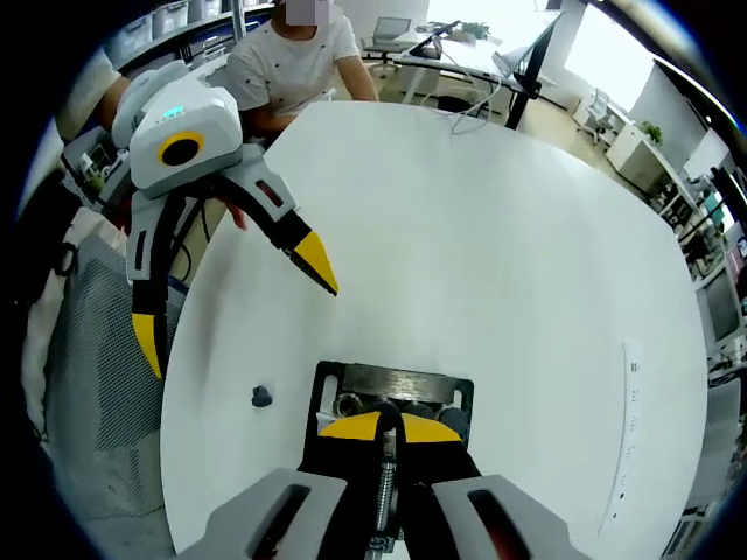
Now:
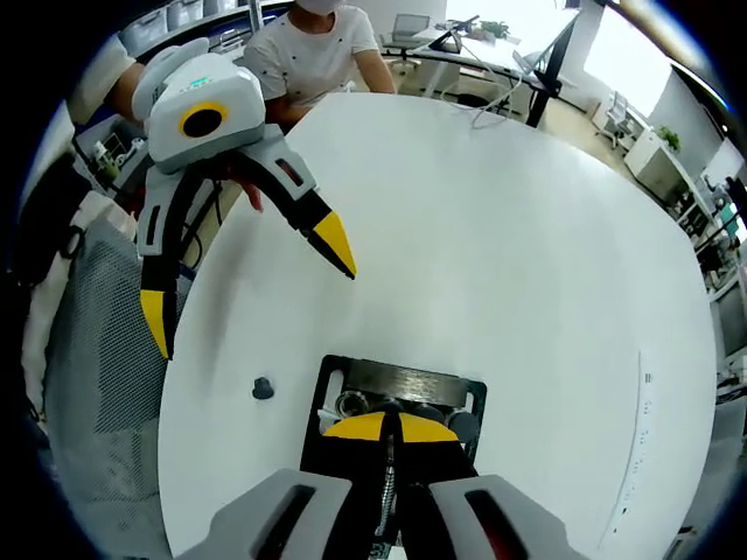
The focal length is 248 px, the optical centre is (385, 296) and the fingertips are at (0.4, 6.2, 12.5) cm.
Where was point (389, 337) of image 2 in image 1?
[377, 341]
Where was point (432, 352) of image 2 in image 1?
[418, 353]
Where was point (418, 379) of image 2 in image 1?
[408, 379]
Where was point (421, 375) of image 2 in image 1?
[411, 375]
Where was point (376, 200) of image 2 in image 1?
[356, 209]
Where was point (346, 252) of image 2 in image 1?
[327, 270]
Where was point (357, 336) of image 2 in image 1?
[347, 342]
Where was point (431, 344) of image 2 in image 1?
[417, 346]
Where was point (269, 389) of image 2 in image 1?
[267, 397]
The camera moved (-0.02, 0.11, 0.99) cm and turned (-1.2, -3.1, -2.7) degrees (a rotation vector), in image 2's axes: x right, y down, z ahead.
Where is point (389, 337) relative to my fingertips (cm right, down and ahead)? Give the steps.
Same point in image 1: (377, 341)
Lens distortion: small
Without the rotation = (377, 341) rotated by (1.2, 3.1, 2.7) degrees = (388, 336)
Parallax in x = 388 − 389 = -1 px, too small to triangulate
Depth ≈ 20.9 cm
Right of the camera = (x − centre x) × depth / focal length = (389 − 385) × 20.9 / 248 = 0.3 cm
Down from the camera = (y − centre y) × depth / focal length = (337 − 296) × 20.9 / 248 = 3.5 cm
Offset = (right, down, depth) − fingertips = (0.3, 3.5, 20.9) − (0.4, 6.2, 12.5) = (-0.1, -2.7, 8.4) cm
Between the fingers? no
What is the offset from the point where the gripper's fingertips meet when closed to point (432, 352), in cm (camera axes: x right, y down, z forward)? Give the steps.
Same point in image 1: (418, 353)
Lens distortion: small
Without the rotation = (418, 353) rotated by (1.2, 3.1, 2.7) degrees = (429, 350)
Parallax in x = 429 − 432 = -3 px, too small to triangulate
Depth ≈ 20.4 cm
Right of the camera ≈ 4.0 cm
Down from the camera ≈ 4.8 cm
Offset = (right, down, depth) − fingertips = (4.0, 4.8, 20.4) − (0.4, 6.2, 12.5) = (3.6, -1.4, 7.9) cm
Between the fingers? no
